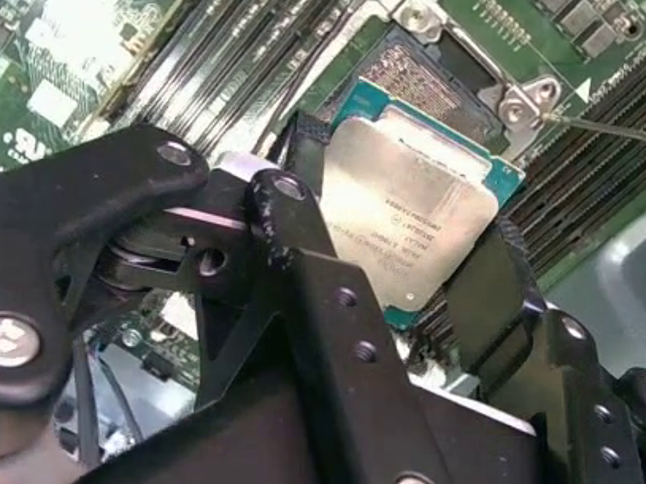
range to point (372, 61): 20 centimeters
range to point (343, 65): 21 centimeters
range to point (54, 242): 8 centimeters
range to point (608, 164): 22 centimeters
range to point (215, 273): 11 centimeters
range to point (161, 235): 10 centimeters
